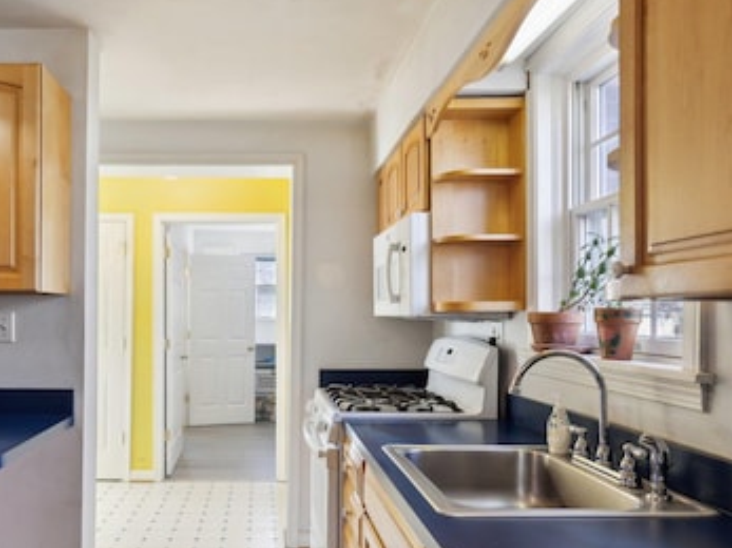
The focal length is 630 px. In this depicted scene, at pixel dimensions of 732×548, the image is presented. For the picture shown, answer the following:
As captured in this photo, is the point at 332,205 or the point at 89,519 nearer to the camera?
the point at 89,519

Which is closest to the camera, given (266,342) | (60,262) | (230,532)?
(60,262)

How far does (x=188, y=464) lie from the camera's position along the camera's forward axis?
5.01 m

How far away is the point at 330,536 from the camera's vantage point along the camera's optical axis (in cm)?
235

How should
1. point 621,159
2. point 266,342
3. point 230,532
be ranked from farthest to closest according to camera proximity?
point 266,342, point 230,532, point 621,159

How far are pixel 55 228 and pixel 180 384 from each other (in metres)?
3.46

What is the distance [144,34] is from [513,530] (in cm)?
215

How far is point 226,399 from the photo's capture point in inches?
270

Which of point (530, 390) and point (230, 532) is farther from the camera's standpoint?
point (230, 532)

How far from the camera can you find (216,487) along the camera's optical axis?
437cm

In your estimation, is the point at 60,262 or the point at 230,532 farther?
the point at 230,532

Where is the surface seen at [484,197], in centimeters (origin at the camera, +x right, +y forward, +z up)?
(43, 255, 28)

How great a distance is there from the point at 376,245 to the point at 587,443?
5.16 feet

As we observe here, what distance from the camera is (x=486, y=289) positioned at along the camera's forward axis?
8.29ft

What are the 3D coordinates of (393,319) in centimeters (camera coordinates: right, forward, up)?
(13, 343, -25)

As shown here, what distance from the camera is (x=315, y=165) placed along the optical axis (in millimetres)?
3452

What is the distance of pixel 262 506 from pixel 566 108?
2.96m

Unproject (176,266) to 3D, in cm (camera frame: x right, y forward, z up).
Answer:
(-156, 503, 6)

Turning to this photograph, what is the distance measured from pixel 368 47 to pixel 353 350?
1.51m

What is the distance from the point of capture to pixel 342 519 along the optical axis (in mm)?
2324

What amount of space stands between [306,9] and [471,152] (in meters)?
0.80

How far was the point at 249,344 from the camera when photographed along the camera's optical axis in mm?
7016

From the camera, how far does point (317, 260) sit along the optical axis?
342cm
